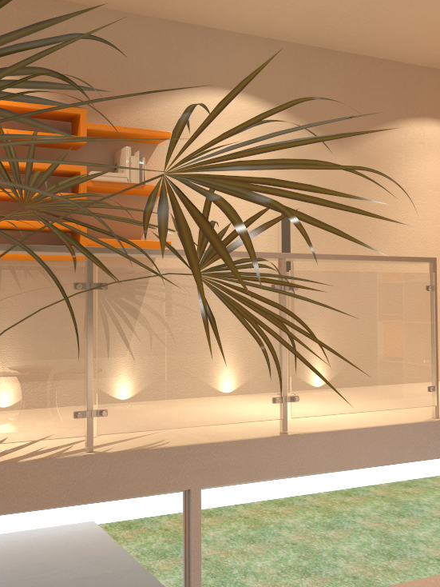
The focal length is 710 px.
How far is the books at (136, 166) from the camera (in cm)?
458.9
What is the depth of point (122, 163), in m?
4.546
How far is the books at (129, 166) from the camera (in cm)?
456.9
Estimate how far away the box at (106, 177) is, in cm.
447.3
